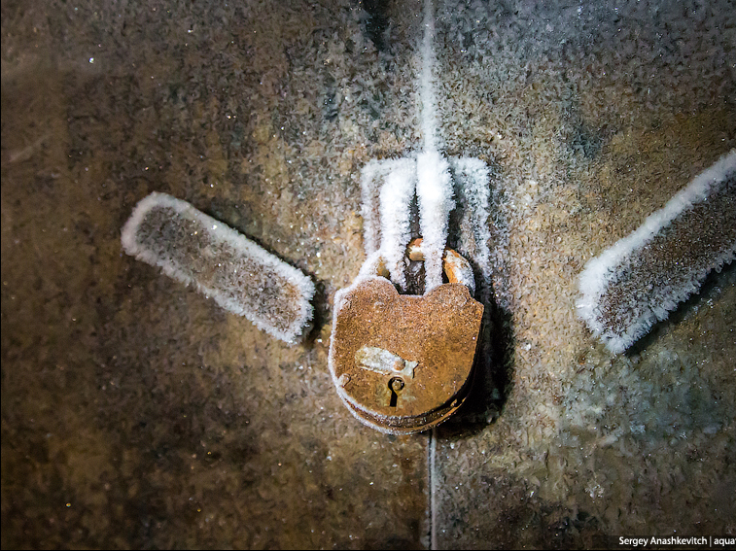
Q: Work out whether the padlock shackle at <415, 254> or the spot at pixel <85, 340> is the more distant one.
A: the spot at pixel <85, 340>
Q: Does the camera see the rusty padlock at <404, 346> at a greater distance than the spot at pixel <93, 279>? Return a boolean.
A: false
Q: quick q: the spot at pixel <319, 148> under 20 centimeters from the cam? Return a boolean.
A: false
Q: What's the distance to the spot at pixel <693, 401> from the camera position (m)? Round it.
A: 0.36 meters
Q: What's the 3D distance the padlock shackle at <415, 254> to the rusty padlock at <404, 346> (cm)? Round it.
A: 6 centimeters
